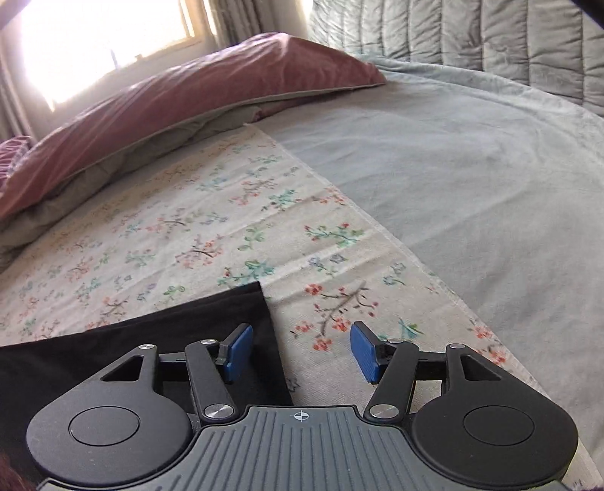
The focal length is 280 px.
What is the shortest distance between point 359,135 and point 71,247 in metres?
0.479

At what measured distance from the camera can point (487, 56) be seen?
1.334ft

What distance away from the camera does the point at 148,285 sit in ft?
0.743

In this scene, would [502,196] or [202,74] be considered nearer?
[502,196]

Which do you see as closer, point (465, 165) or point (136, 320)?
point (136, 320)

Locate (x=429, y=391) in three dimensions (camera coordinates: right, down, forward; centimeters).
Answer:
(5.7, 6.0, 11.0)

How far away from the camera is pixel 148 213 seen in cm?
33.6

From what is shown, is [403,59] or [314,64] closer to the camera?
[314,64]

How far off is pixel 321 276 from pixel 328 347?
55mm

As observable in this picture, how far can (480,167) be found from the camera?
258 mm

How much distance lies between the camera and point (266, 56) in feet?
1.687

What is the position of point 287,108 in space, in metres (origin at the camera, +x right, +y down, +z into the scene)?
(-0.036, -0.335, 0.553)

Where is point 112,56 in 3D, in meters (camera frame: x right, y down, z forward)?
(-1.523, -1.628, 1.383)

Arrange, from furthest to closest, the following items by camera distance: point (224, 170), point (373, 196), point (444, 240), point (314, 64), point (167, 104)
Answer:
point (314, 64) > point (167, 104) > point (224, 170) > point (373, 196) > point (444, 240)

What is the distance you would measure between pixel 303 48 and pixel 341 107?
233mm

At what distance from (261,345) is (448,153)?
0.297m

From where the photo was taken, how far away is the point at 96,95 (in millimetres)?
1475

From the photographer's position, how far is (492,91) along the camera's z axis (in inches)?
16.82

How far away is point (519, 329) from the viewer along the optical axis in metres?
0.128

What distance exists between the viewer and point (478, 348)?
129 mm

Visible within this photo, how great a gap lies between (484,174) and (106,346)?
1.248ft

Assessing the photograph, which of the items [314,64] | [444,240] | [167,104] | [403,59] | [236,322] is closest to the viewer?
[236,322]

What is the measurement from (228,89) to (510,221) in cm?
55.2
